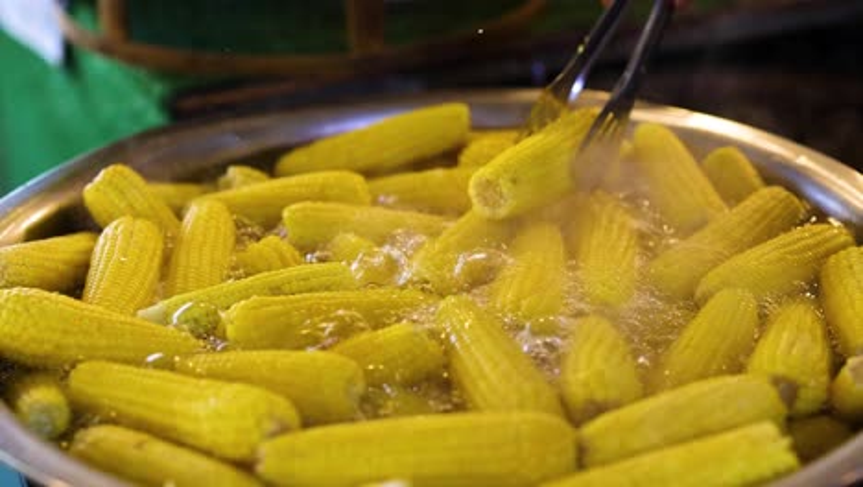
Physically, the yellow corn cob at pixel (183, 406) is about 16.5 cm in length.
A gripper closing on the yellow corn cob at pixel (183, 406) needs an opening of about 4.6 cm.
